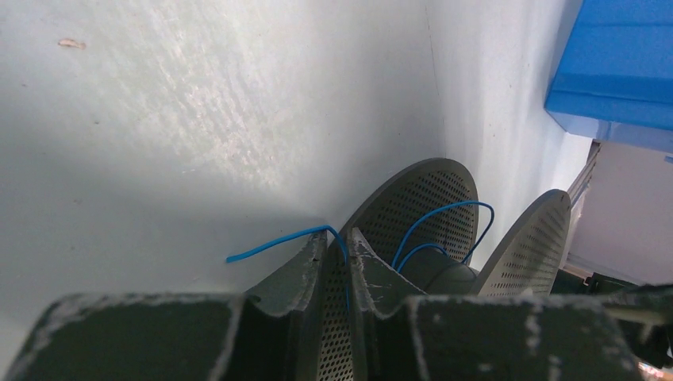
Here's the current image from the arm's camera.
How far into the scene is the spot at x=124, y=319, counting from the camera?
3.3 cm.

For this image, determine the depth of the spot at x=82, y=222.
8.7 cm.

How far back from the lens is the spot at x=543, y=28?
25.9 cm.

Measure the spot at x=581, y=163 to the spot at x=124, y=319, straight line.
64.5 cm.

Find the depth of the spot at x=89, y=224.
8.8 cm.

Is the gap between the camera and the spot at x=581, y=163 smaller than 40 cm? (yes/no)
No.

